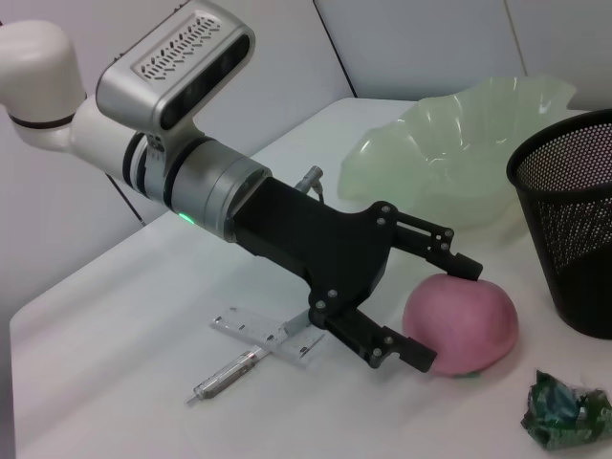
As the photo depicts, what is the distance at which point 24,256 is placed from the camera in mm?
782

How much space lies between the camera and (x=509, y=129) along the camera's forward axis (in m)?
0.55

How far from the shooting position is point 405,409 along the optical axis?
34.8cm

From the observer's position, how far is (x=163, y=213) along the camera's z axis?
0.85m

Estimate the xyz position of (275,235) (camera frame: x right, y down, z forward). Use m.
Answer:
(-0.021, 0.003, 0.328)

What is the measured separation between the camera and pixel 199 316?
55.4 cm

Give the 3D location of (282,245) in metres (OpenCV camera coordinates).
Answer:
(-0.017, 0.008, 0.324)

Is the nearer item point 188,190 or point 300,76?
point 188,190

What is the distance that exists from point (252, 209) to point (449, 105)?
1.070 feet

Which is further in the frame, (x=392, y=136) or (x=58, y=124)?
(x=392, y=136)

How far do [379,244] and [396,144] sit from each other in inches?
11.52

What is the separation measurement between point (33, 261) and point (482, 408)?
0.66m

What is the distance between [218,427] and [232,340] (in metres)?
0.10

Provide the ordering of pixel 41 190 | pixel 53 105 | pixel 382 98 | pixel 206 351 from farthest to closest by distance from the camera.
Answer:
1. pixel 382 98
2. pixel 41 190
3. pixel 206 351
4. pixel 53 105

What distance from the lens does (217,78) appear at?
287mm

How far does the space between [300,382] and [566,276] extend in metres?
0.19

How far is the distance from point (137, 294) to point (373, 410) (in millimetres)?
384

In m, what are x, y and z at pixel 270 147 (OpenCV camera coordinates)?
(-0.065, -0.129, 0.892)

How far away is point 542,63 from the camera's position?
0.58 meters

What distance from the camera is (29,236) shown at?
778mm

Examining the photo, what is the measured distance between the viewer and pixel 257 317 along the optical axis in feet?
1.64

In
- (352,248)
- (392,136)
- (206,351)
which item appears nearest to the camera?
(352,248)

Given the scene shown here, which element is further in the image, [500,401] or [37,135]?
[37,135]
